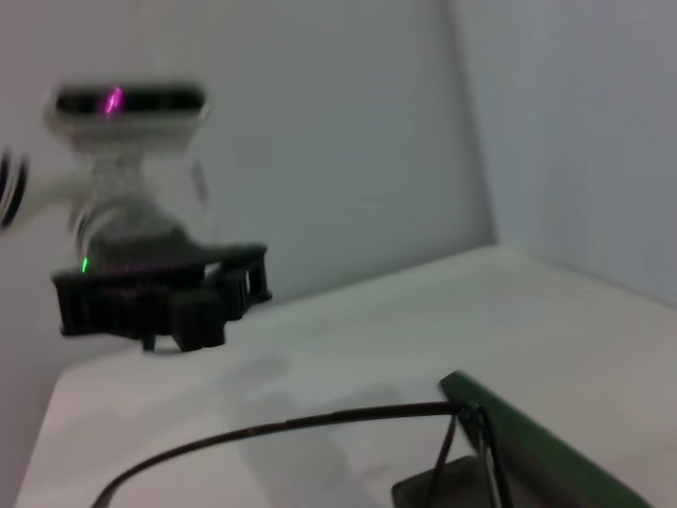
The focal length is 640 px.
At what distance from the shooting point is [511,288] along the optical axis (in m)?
0.74

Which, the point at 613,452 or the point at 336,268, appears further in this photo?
the point at 336,268

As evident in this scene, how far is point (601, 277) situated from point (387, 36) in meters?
0.37

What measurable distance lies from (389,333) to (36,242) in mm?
403

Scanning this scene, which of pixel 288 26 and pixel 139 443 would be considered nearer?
pixel 139 443

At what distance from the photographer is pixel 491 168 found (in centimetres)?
85.7

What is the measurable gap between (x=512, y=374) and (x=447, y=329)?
117 millimetres

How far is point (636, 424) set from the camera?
455mm

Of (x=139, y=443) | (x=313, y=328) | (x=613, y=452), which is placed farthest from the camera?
(x=313, y=328)

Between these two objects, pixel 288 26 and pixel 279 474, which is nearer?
pixel 279 474

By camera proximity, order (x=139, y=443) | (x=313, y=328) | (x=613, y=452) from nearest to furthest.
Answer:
(x=613, y=452)
(x=139, y=443)
(x=313, y=328)

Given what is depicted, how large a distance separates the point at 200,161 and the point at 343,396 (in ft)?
1.09

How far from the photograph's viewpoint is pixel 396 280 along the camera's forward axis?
83.0 cm

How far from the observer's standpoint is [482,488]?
15.67 inches

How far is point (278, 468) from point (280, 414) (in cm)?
7.8

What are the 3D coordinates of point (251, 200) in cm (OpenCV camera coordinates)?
(-11.4, -6.7, 77.2)

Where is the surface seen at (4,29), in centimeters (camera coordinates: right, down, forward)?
(-33.8, -22.5, 64.1)

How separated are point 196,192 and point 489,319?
0.36 m

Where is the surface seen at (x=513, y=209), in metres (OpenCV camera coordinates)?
(0.217, -0.061, 0.831)

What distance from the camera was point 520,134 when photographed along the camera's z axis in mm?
757

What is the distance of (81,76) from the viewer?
673 mm

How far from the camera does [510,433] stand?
1.110 feet

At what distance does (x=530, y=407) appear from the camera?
19.73 inches
